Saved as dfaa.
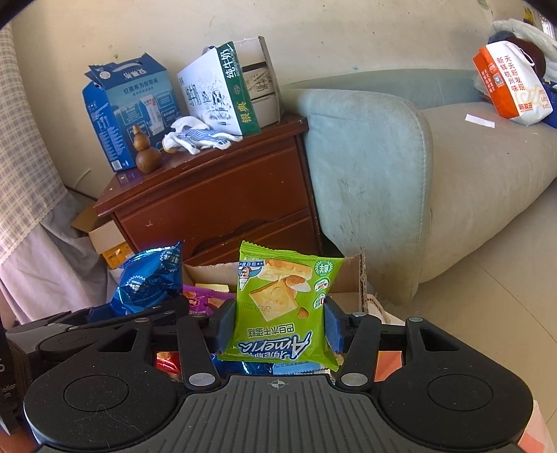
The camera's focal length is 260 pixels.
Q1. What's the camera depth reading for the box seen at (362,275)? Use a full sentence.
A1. The z-distance from the camera to the box seen at (362,275) is 0.255 m.

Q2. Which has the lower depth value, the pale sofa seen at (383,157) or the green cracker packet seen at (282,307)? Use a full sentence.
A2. Of the pale sofa seen at (383,157) and the green cracker packet seen at (282,307), the shallower in depth is the green cracker packet.

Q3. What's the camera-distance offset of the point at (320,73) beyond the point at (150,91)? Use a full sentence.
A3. Depth-wise, the point at (320,73) exceeds the point at (150,91) by 0.246 m.

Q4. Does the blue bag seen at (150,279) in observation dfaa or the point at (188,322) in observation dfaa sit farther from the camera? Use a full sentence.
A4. Checking the blue bag seen at (150,279) in observation dfaa against the point at (188,322) in observation dfaa, the farther from the camera turns out to be the blue bag seen at (150,279) in observation dfaa.

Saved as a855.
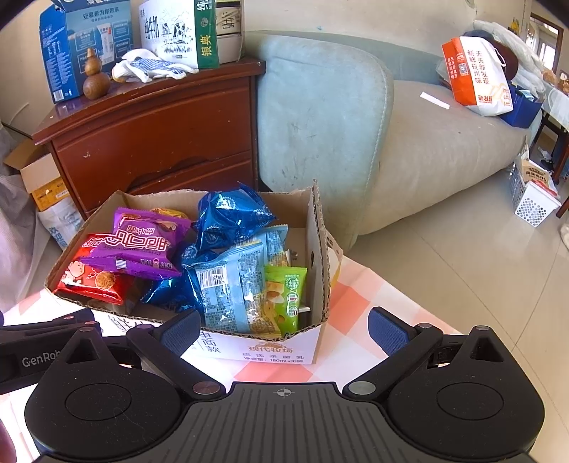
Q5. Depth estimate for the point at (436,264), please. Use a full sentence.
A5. The camera sees the point at (436,264) at a depth of 0.734 m.

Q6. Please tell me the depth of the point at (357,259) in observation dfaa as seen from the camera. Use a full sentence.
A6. The point at (357,259) in observation dfaa has a depth from the camera of 0.309 m.

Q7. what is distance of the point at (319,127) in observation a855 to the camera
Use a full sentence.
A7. The picture puts the point at (319,127) in observation a855 at a depth of 0.402 m.

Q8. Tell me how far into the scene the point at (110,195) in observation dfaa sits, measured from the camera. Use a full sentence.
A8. The scene depth at the point at (110,195) in observation dfaa is 0.453 m.

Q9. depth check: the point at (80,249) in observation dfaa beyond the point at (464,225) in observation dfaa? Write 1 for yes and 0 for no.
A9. 1

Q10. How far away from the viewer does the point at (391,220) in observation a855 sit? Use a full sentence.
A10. The camera sees the point at (391,220) in observation a855 at a depth of 0.583 m.

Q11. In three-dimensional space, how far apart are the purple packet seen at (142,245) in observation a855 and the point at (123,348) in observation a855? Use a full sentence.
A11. The estimated distance from the point at (123,348) in observation a855 to the purple packet seen at (142,245) in observation a855 is 0.157 m.

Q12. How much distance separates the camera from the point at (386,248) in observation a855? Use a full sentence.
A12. The point at (386,248) in observation a855 sits 0.767 m from the camera.

